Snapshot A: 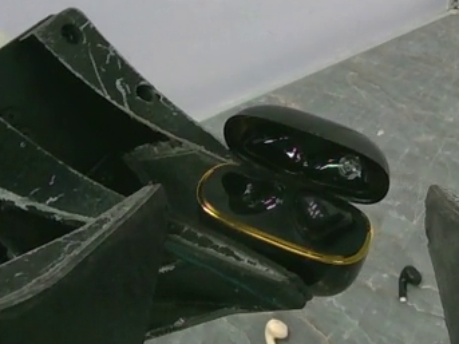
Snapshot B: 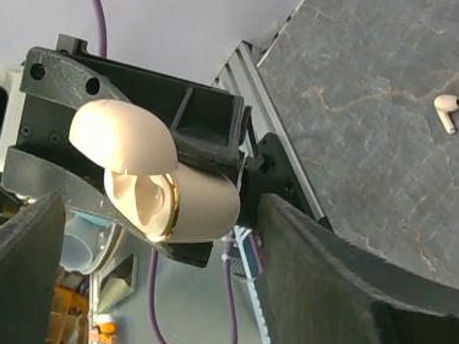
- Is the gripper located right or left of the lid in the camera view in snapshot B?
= right
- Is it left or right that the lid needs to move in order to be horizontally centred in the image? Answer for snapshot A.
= left
